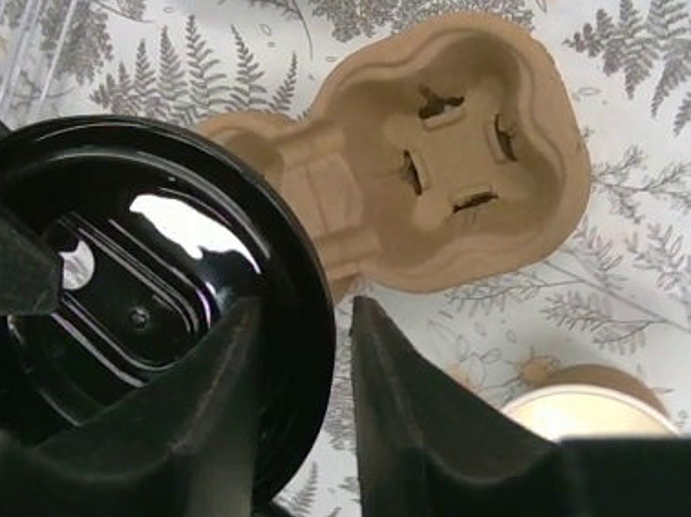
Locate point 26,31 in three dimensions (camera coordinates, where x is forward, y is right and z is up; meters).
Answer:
(0.458, -0.211, 0.150)

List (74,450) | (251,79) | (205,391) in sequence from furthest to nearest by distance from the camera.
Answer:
(251,79), (205,391), (74,450)

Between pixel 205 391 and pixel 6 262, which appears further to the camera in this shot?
pixel 6 262

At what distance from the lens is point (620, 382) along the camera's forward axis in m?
0.308

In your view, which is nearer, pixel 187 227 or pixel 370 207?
pixel 187 227

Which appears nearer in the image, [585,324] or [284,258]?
[284,258]

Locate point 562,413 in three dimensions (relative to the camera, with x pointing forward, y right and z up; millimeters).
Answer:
(272, 80, -57)

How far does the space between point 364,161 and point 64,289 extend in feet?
0.602

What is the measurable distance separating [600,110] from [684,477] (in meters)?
0.329

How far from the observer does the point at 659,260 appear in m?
0.336

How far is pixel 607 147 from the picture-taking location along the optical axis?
1.108ft

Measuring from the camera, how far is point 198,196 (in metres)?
0.147

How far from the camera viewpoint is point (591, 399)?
0.267 metres

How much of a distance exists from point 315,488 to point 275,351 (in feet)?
0.943

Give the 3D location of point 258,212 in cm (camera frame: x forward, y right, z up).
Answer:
(14.4, -1.8, 0.9)

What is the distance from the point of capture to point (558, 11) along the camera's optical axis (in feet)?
1.110

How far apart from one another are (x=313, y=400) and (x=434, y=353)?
0.768 feet

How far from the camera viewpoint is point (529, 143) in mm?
280

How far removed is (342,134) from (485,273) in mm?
86

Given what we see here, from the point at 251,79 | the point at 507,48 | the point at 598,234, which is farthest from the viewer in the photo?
the point at 251,79

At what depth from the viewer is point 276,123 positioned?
316 mm

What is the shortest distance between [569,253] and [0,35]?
0.391 meters

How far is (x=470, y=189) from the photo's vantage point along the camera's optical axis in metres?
0.324
